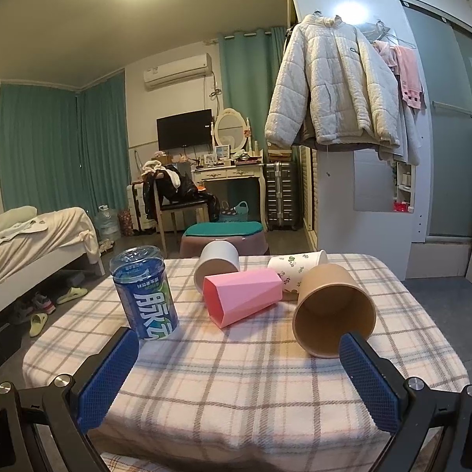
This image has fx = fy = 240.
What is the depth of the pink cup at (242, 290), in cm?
30.9
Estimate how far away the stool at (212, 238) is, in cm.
90.0
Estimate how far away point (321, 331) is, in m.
0.264
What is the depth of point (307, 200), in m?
2.172
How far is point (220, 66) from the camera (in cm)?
222.4
